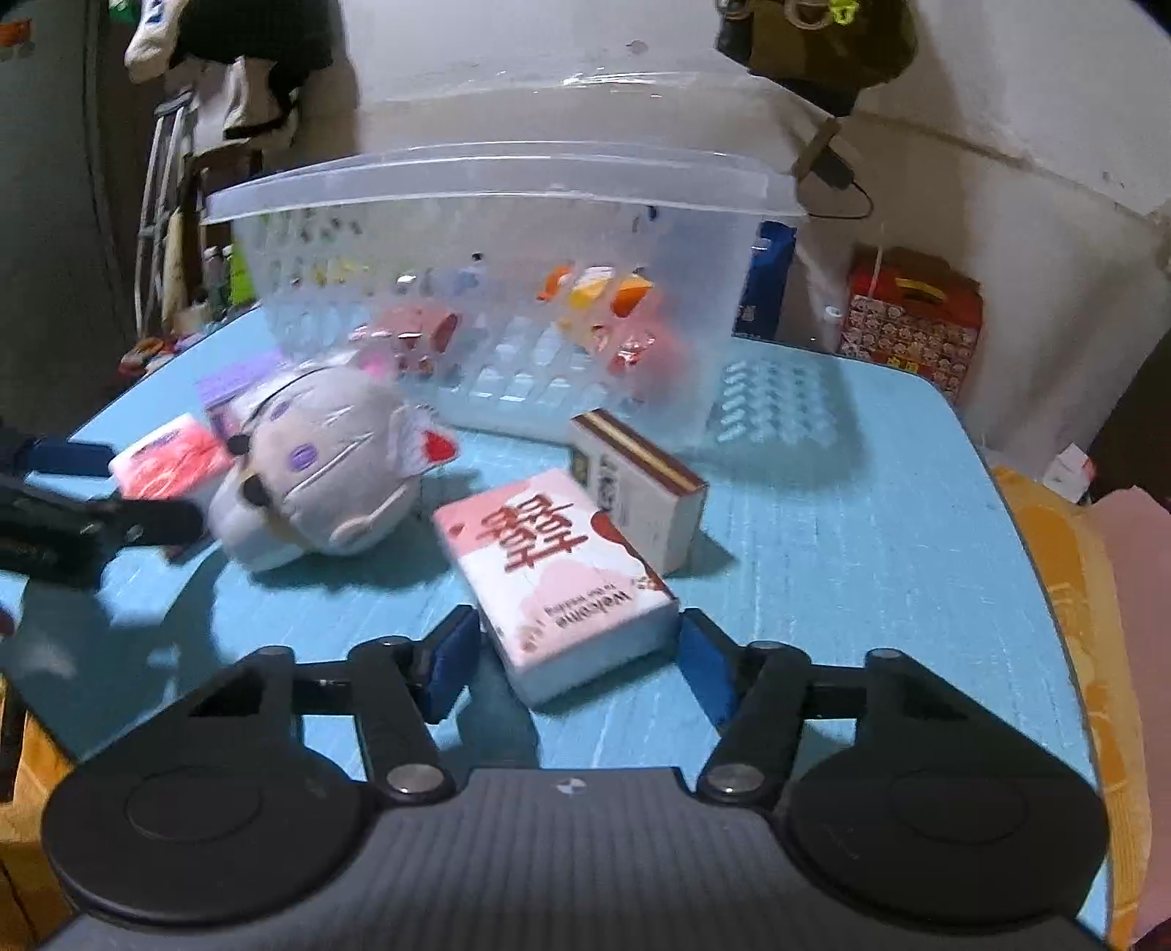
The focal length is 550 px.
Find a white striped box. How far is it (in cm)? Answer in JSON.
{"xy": [645, 490], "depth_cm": 17.7}
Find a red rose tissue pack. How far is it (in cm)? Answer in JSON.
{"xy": [175, 461], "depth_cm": 19.3}
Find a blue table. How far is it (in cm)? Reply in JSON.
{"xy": [878, 527], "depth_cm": 21.1}
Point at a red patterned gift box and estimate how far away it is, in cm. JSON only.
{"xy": [910, 322], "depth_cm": 81.0}
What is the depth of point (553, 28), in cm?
73.5
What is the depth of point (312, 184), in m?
0.179
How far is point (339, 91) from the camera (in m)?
0.901
